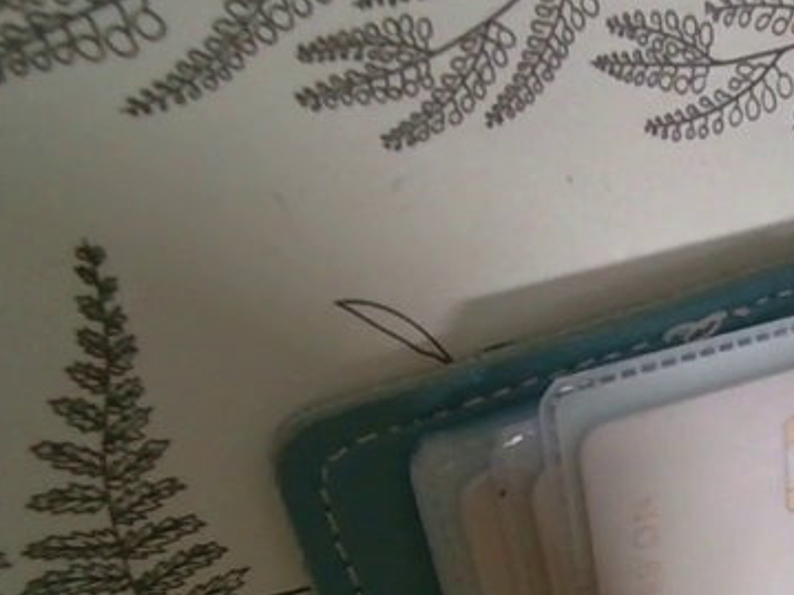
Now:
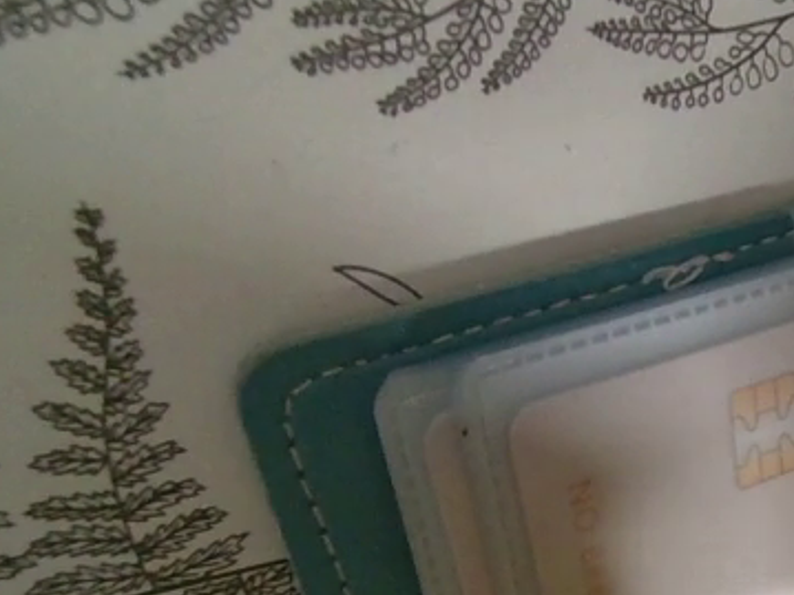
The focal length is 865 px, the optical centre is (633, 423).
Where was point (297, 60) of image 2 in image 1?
[301, 96]
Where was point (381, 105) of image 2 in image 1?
[385, 139]
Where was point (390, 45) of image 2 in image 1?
[394, 80]
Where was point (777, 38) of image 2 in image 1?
[776, 70]
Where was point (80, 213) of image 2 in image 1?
[81, 251]
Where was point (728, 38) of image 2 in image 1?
[728, 70]
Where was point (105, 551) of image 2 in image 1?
[103, 590]
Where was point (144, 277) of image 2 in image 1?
[146, 315]
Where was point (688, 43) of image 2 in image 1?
[689, 75]
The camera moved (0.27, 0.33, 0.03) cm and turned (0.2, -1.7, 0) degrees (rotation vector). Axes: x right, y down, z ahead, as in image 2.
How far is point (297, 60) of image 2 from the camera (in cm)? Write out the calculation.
Same point in image 1: (301, 96)
Lens distortion: small
With the camera's turn undone = (301, 96) rotated by (-0.2, 1.7, 0) degrees = (331, 103)
Shift in y = 103 - 60 = 43 px
Pixels from centre = 103 - 423 = -320 px
Depth = (focal length * move down - pixels from centre * move ahead) / shift = (865 * 0.33 - (-320) * 0.03) / 43 = (285.45 - (-9.6)) / 43 = 295.05 / 43 = 6.9 cm
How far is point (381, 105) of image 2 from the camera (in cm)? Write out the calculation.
Same point in image 1: (385, 139)
Lens distortion: small
With the camera's turn undone = (385, 139) rotated by (-0.2, 1.7, 0) degrees = (413, 145)
Shift in y = 145 - 105 = 40 px
Pixels from centre = 145 - 423 = -278 px
Depth = (focal length * move down - pixels from centre * move ahead) / shift = (865 * 0.33 - (-278) * 0.03) / 40 = (285.45 - (-8.34)) / 40 = 293.79 / 40 = 7.3 cm
